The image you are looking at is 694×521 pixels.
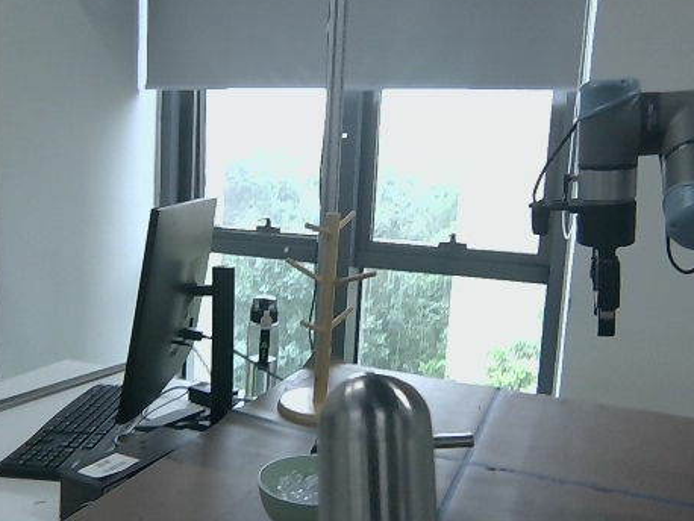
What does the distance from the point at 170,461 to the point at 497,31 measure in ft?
5.023

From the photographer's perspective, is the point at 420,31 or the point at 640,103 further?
the point at 420,31

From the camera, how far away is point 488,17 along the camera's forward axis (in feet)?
6.623

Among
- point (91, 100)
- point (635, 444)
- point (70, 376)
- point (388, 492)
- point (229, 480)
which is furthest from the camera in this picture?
point (91, 100)

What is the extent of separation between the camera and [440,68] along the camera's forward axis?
6.850ft

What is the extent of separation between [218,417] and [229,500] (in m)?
0.449

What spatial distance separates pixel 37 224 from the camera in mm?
2137

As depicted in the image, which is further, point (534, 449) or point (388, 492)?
point (534, 449)

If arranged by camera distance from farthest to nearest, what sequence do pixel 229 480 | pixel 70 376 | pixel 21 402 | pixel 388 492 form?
1. pixel 70 376
2. pixel 21 402
3. pixel 229 480
4. pixel 388 492

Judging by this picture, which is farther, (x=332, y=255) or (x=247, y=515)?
(x=332, y=255)

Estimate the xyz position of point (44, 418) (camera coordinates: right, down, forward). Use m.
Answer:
(-0.644, 0.337, 1.487)

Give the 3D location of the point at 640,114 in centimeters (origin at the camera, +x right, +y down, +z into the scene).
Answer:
(36.6, -18.3, 89.0)

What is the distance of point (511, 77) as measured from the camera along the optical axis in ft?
6.617

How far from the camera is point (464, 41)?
2.052 metres

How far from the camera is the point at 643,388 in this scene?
76.77 inches

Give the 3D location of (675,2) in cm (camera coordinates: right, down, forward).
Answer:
(82.2, -64.8, 178.3)

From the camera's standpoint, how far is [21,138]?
2.054 metres

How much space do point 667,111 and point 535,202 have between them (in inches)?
8.18

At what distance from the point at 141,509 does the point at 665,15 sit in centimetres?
168.4

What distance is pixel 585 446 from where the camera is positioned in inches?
47.18

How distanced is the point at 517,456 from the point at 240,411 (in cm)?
49.6

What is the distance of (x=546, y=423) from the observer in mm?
1314

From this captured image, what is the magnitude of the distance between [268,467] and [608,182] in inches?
21.86
